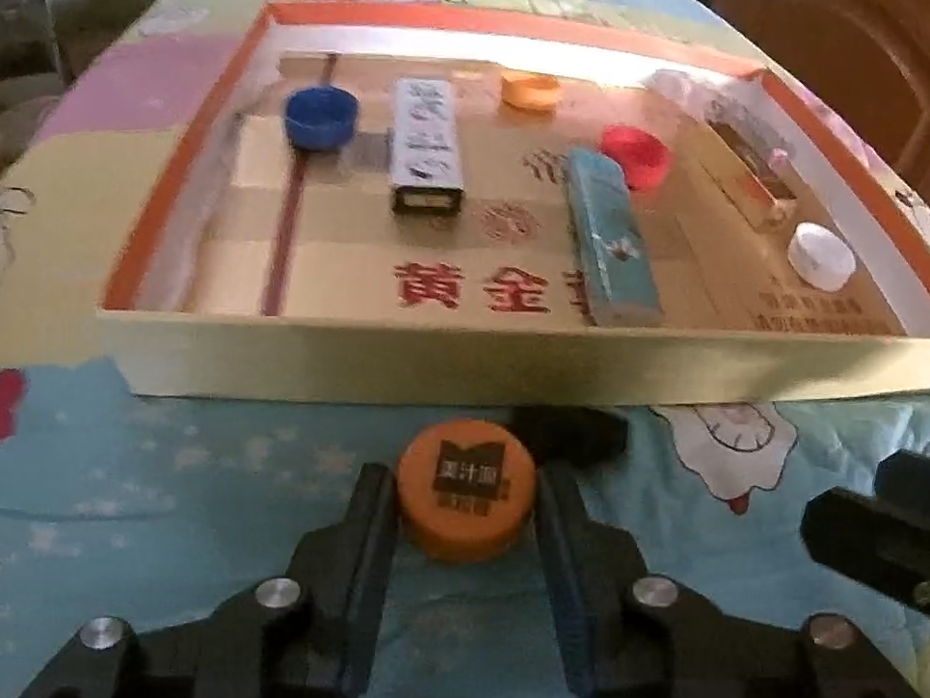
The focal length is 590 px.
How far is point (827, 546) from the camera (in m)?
0.113
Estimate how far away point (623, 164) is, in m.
0.226
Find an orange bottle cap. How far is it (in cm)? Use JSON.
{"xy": [466, 477], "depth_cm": 11.9}
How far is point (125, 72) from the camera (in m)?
0.267
